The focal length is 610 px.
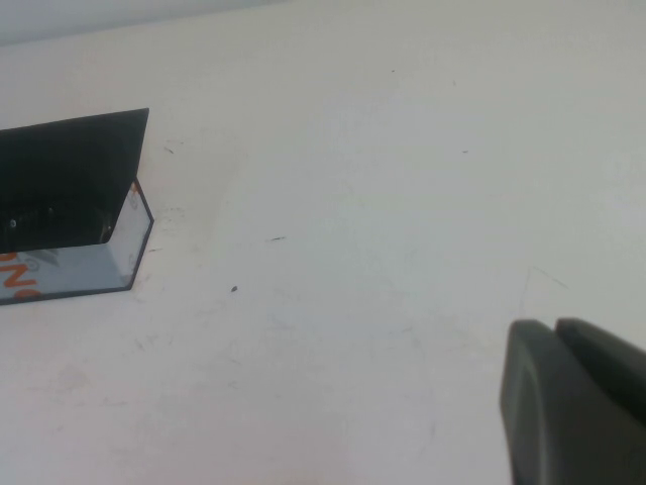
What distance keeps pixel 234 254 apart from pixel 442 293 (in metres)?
0.130

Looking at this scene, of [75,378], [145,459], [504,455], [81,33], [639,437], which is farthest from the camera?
[81,33]

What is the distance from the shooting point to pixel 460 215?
366 mm

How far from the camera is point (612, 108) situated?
430mm

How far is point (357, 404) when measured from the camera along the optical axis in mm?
276

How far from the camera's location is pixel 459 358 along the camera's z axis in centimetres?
28.6

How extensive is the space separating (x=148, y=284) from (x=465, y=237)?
187mm

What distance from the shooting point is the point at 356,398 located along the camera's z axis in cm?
27.8

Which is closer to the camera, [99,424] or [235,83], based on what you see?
[99,424]

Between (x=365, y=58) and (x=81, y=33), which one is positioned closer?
(x=365, y=58)

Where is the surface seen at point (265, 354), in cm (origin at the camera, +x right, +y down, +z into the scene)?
(-2.8, 5.0, 30.8)

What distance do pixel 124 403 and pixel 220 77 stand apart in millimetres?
371

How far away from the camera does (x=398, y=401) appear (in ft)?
0.897

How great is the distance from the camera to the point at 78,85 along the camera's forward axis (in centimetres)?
62.1

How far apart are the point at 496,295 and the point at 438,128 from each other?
6.94 inches

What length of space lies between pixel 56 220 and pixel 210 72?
0.283 m

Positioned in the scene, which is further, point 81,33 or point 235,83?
point 81,33

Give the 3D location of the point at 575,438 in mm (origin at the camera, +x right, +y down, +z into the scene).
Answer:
(31, 22, 75)

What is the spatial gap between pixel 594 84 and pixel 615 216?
16.3 centimetres

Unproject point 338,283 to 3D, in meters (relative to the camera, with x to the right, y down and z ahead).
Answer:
(0.010, 0.015, 0.338)

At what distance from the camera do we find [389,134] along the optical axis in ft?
1.485

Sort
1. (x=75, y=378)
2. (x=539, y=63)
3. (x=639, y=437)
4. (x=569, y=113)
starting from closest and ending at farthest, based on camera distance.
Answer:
1. (x=639, y=437)
2. (x=75, y=378)
3. (x=569, y=113)
4. (x=539, y=63)

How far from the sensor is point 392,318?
31.1 cm
